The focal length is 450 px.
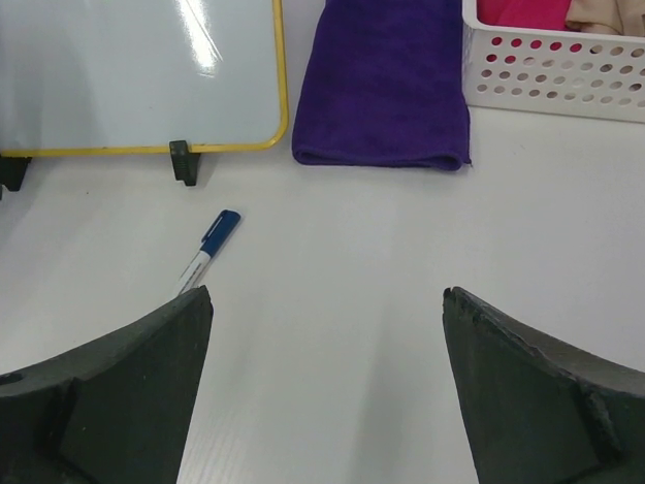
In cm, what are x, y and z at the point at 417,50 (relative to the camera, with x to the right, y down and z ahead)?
(9.3, -18.7, 43.3)

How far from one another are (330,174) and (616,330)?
0.235m

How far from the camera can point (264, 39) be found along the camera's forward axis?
320mm

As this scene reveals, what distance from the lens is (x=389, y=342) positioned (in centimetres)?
29.4

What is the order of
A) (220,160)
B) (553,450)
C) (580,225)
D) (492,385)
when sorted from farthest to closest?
(220,160) → (580,225) → (492,385) → (553,450)

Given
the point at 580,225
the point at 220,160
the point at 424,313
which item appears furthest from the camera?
the point at 220,160

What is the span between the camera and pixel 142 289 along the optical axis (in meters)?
0.325

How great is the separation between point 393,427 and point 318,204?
0.174m

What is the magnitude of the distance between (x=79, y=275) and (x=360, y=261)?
0.687 ft

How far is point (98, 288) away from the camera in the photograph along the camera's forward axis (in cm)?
32.8

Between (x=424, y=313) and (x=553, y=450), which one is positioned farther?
(x=424, y=313)

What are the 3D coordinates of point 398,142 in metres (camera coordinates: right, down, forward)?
(0.064, -0.082, 0.370)

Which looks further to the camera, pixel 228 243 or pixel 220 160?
pixel 220 160

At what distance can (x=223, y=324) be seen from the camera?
0.307 metres

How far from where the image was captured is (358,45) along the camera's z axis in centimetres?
43.8

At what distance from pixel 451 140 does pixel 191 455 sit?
0.976 feet

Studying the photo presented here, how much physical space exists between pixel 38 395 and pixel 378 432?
234 mm

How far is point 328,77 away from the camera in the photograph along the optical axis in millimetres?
417

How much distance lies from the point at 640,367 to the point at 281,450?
0.231 m

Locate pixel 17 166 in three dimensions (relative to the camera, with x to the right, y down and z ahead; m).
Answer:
(-0.257, -0.063, 0.377)

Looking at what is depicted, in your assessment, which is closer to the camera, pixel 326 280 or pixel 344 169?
pixel 326 280

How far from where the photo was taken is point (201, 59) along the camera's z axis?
1.080 feet

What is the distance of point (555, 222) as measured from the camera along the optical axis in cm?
33.6
